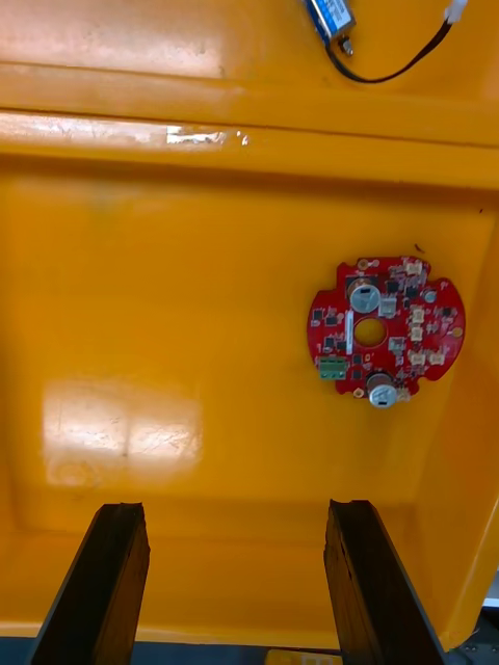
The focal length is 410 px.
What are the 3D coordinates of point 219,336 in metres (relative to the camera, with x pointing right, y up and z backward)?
(-0.012, -0.009, -0.255)

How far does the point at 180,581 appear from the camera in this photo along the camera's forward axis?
29.2cm

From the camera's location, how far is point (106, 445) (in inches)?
11.21

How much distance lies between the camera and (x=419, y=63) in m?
0.201

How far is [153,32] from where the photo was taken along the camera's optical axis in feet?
0.647

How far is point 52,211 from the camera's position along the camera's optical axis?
0.227 m

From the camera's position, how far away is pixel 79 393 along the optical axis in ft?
0.884

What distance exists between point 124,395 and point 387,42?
0.249 m

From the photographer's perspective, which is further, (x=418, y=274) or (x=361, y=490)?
(x=361, y=490)

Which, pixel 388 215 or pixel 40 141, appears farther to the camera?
pixel 388 215

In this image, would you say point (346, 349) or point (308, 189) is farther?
point (346, 349)

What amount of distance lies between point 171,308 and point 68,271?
6.4 centimetres

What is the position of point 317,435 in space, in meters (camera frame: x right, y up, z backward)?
(0.054, -0.078, -0.282)

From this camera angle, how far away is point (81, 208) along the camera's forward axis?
0.227 metres

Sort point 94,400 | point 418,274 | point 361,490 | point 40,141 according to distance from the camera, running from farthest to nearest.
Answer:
point 361,490, point 94,400, point 418,274, point 40,141

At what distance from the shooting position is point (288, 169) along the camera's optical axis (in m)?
0.161

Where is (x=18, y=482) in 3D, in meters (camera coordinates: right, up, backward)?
(-0.162, -0.117, -0.296)

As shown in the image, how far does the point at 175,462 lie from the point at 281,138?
22.6 cm

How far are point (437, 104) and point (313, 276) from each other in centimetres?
11.0

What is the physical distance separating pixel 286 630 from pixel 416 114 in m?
0.312

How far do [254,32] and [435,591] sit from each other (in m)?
0.357

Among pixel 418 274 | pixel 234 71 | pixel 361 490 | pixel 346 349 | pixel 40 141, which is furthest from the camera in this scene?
pixel 361 490

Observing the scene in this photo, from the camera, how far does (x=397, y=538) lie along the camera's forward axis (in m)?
0.314
